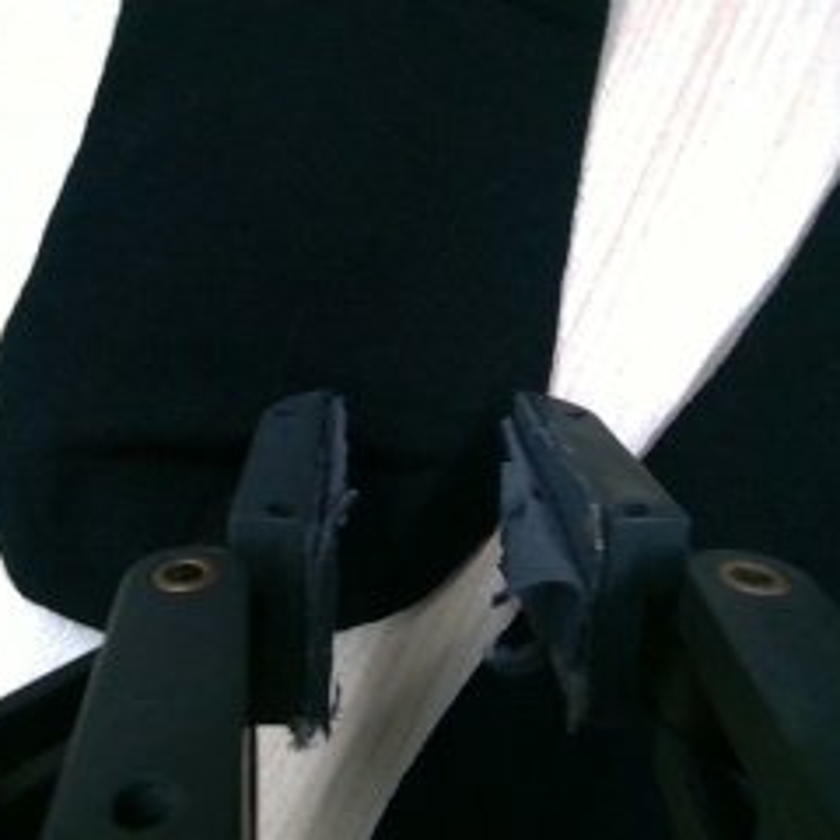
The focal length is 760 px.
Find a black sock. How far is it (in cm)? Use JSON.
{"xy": [309, 236], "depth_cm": 10.8}
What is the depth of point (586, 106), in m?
0.127
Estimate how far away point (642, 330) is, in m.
0.119
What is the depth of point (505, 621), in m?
0.111
